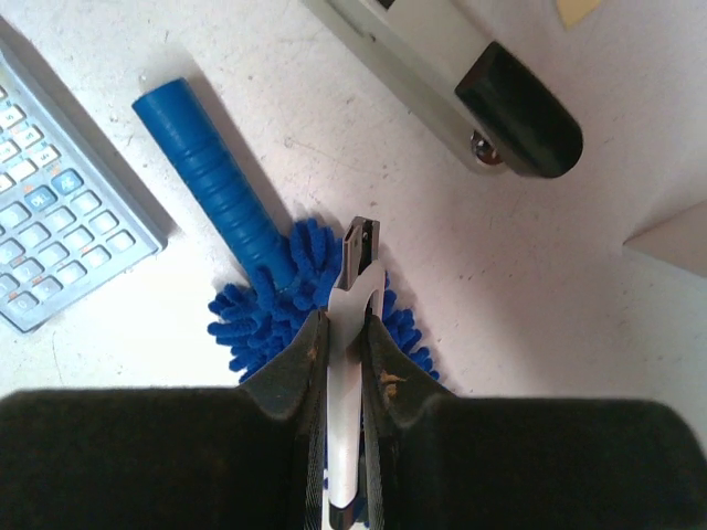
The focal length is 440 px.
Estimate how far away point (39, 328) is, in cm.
21.7
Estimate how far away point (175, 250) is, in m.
0.22
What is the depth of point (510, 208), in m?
0.26
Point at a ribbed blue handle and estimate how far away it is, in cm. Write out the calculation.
Location: (170, 110)
Edge pixels: (156, 89), (290, 284)
Size in pixels = √((290 - 156)² + (284 - 89)²) = 237 px
Actual size ≈ 10.0 cm
Depth = focal length × actual size / size in pixels = 440 × 10.0 / 237 = 18.6 cm
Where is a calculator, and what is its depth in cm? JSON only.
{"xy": [74, 229], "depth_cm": 19.0}
